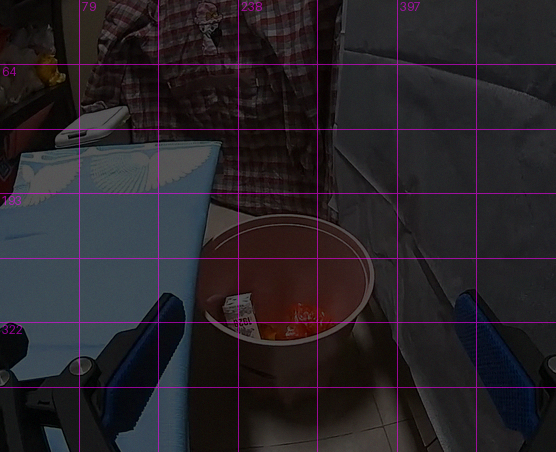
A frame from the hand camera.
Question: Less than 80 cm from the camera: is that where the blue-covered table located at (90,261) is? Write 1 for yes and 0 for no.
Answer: 1

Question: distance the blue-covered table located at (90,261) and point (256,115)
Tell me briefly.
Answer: Around 57.2 cm, point to point.

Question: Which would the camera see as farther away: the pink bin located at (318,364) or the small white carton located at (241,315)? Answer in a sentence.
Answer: The small white carton sits farther back.

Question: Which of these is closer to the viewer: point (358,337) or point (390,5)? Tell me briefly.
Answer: Should be point (390,5).

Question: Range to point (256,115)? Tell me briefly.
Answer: Depth: 82.4 cm.

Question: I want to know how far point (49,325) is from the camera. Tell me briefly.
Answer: Maybe 31.1 cm.

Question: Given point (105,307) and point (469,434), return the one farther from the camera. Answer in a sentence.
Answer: The farther one is point (105,307).

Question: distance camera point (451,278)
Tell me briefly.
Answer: About 27.1 cm.

